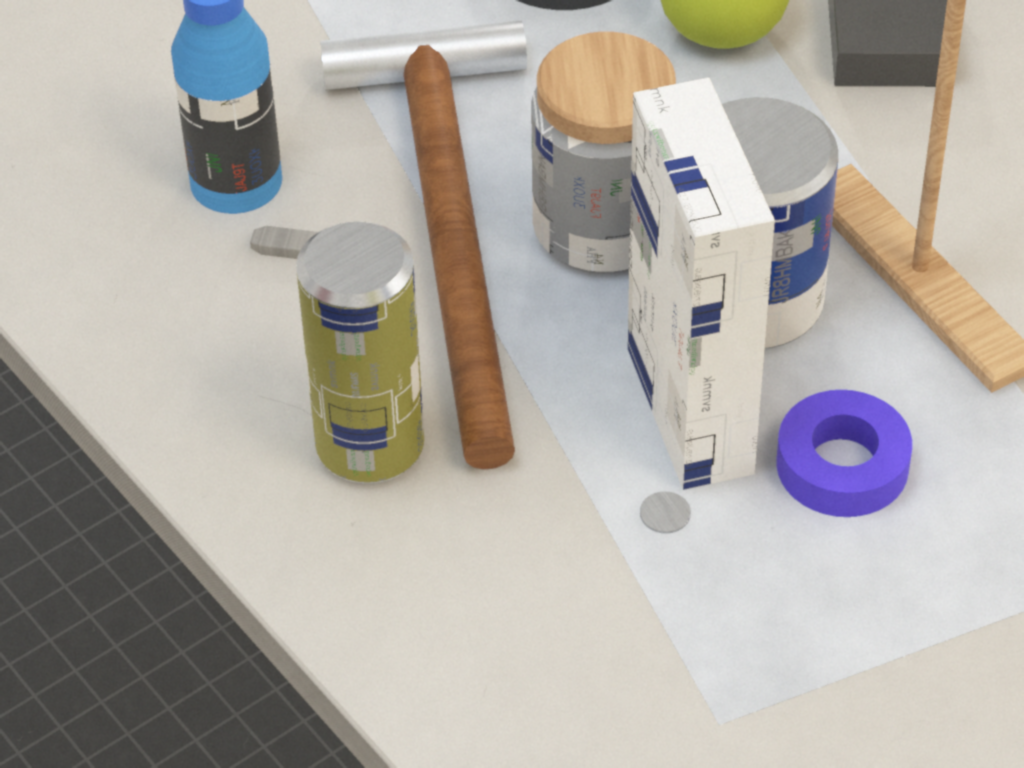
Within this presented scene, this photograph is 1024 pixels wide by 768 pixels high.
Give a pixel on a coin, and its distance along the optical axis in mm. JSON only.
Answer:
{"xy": [665, 512], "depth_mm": 1341}

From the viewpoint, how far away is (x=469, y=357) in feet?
4.51

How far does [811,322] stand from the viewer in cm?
140.9

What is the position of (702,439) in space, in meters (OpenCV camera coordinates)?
(0.089, 0.026, 1.325)

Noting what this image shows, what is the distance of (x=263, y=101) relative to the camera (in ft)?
4.70

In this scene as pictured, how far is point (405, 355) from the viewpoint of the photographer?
4.260 ft

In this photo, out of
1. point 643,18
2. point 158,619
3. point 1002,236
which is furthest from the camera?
point 158,619

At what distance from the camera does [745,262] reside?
4.065 ft

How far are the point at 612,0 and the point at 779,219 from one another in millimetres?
290

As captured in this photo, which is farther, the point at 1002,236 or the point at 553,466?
the point at 1002,236

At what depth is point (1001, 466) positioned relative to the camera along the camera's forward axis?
1.36 m

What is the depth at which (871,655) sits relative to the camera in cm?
128.8

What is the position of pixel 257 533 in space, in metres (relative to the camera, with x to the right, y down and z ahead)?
(-0.121, 0.071, 1.340)

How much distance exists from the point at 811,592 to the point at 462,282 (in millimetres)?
241

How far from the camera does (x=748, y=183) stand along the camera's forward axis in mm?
1237

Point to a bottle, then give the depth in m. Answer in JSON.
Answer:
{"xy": [226, 106], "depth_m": 1.419}

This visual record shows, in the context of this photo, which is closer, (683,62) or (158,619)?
(683,62)

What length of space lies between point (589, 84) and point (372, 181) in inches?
6.37

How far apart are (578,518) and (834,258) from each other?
21.4cm
